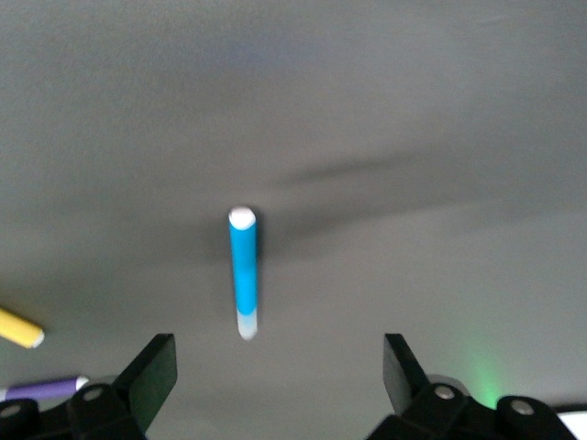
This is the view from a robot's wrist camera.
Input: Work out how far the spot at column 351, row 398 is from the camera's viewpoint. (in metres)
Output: 0.406 metres
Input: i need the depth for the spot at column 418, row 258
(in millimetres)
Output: 241 millimetres
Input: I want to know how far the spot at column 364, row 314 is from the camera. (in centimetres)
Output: 28.7 centimetres
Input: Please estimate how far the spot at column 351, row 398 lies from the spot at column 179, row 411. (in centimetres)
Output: 21.0 centimetres
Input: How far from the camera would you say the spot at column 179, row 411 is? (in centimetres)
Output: 43.0 centimetres
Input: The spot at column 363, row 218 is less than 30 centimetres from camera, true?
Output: yep
